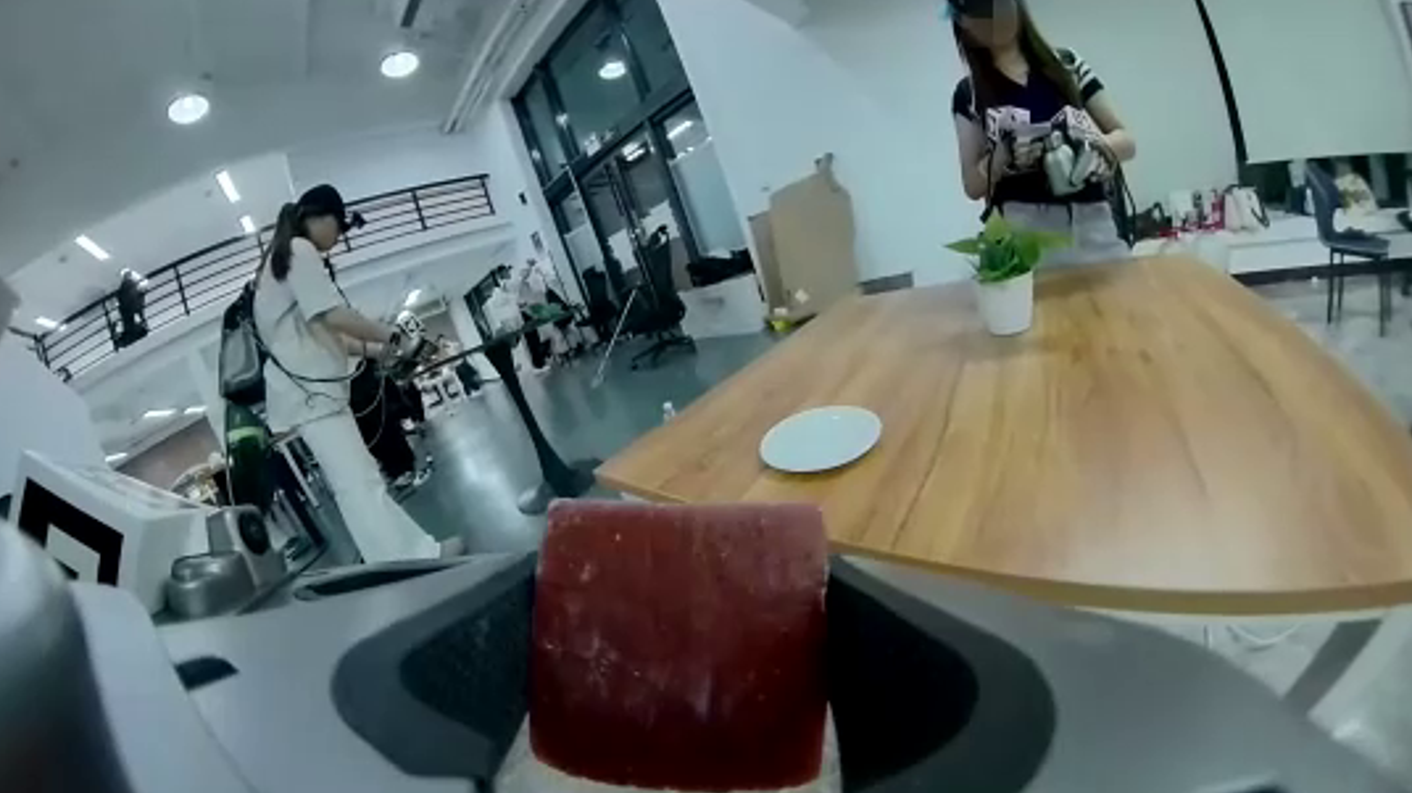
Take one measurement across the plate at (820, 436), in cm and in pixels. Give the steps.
Physical size: about 15.1 cm
Edge pixels: (762, 441), (878, 441)
Apparent size = 878 - 762 = 116 px
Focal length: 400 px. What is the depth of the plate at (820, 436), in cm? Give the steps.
Depth = focal length * physical size / apparent size = 400 * 15.1 / 116 = 52.1 cm
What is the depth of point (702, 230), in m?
4.445
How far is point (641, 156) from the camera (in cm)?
457.3
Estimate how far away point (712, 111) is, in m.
3.426
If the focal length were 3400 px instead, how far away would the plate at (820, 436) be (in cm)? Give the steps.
Depth = focal length * physical size / apparent size = 3400 * 15.1 / 116 = 442.6 cm
